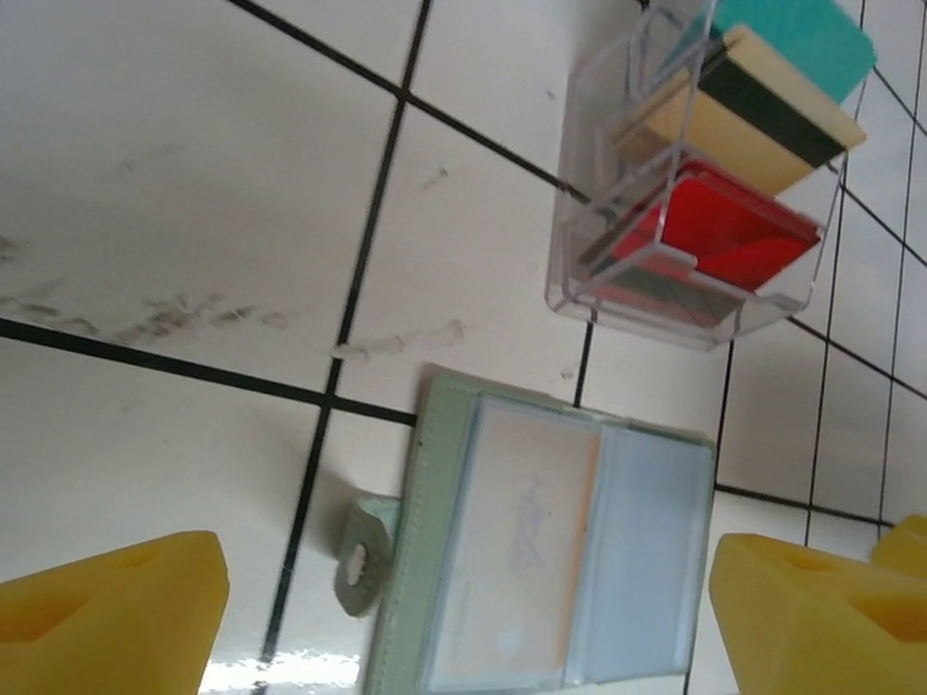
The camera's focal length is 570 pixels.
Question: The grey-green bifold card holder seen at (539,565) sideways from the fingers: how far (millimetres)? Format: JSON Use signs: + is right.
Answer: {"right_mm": 26}

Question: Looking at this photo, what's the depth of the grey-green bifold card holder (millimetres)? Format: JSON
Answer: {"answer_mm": 202}

